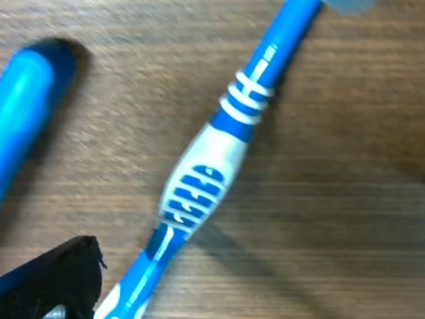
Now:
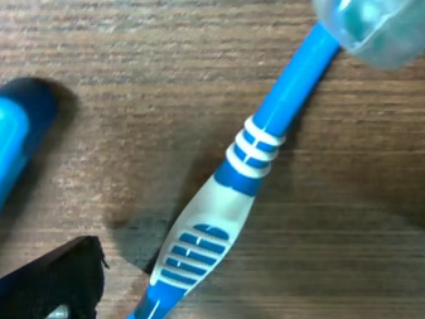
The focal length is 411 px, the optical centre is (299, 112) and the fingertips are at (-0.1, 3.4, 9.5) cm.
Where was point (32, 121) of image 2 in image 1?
[55, 74]
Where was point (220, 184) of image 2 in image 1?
[216, 129]
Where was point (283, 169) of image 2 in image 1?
[271, 123]
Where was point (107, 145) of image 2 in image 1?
[118, 101]
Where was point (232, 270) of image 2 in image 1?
[228, 221]
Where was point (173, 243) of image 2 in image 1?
[175, 185]
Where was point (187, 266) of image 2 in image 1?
[187, 207]
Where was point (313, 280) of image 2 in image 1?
[302, 232]
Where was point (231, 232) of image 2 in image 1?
[226, 174]
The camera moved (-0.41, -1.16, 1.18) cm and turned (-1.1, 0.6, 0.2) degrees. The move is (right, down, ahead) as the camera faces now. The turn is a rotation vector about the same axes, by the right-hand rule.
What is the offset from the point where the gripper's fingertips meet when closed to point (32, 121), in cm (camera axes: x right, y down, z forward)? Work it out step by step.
Match in image 1: (55, 74)
Lens distortion: small
Without the rotation = (55, 74) rotated by (1.1, -0.6, -0.2) degrees = (49, 67)
Parallax in y = 67 - 121 = -54 px
Pixels from centre = 67 - 112 = -45 px
Depth = (focal length × move down - pixels from centre × move ahead) / parallax = (411 × (-1.16) - (-45) × 1.18) / (-54) = (-476.76 - (-53.1)) / (-54) = -423.66 / (-54) = 7.8 cm
Right of the camera = (x - centre x) × depth / focal length = (32 - 299) × 7.8 / 411 = -5.1 cm
Down from the camera = (y - centre y) × depth / focal length = (121 - 112) × 7.8 / 411 = 0.2 cm
Offset = (right, down, depth) - fingertips = (-5.1, 0.2, 7.8) - (-0.1, 3.4, 9.5) = (-5.0, -3.2, -1.7) cm
Would closing now pinch that exact spot? no
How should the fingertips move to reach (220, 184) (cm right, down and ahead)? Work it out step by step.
Match in image 1: (216, 129)
Lens distortion: small
Without the rotation = (216, 129) rotated by (1.1, -0.6, -0.2) degrees = (212, 121)
Parallax in y = 121 - 184 = -63 px
Pixels from centre = 121 - 112 = 9 px
Depth = (focal length × move down - pixels from centre × move ahead) / parallax = (411 × (-1.16) - 9 × 1.18) / (-63) = (-476.76 - 10.62) / (-63) = -487.38 / (-63) = 7.7 cm
Right of the camera = (x - centre x) × depth / focal length = (220 - 299) × 7.7 / 411 = -1.5 cm
Down from the camera = (y - centre y) × depth / focal length = (184 - 112) × 7.7 / 411 = 1.3 cm
Offset = (right, down, depth) - fingertips = (-1.5, 1.3, 7.7) - (-0.1, 3.4, 9.5) = (-1.4, -2.1, -1.8) cm
Would closing now pinch that exact spot? no
